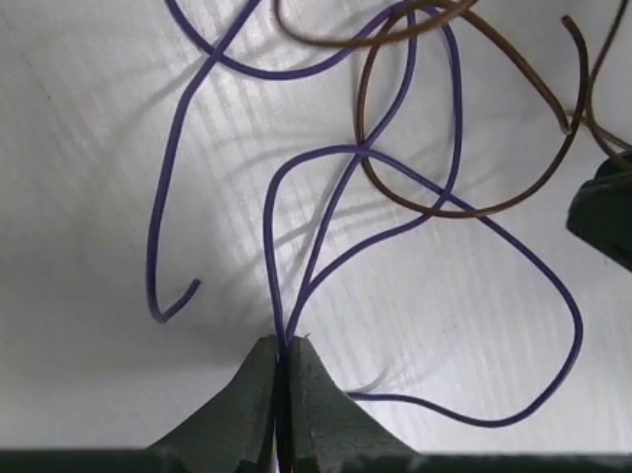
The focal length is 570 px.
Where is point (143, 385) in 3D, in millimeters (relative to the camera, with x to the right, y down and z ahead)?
(-45, 38, 139)

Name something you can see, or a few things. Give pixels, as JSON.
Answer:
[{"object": "brown cable", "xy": [461, 215]}, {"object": "purple cable", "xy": [159, 206]}]

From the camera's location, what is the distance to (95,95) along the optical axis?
120mm

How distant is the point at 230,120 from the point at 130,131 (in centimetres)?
2.2

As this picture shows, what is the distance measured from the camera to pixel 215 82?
12.8 cm

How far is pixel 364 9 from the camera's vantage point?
135 mm

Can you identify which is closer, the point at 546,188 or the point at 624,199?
the point at 624,199

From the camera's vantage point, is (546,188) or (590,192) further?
(546,188)

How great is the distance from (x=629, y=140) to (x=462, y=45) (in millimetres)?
63

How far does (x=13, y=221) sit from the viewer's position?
0.120 meters

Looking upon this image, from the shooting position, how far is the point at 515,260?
168 millimetres

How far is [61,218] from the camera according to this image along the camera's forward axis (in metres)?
0.123

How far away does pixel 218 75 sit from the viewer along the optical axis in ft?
0.420

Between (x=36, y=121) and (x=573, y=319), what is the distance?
0.163m

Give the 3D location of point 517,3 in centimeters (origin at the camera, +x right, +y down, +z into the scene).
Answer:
(4.9, -5.7, 14.7)

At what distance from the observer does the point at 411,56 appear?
0.467ft

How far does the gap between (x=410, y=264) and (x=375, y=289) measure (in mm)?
12

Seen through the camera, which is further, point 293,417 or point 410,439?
point 410,439
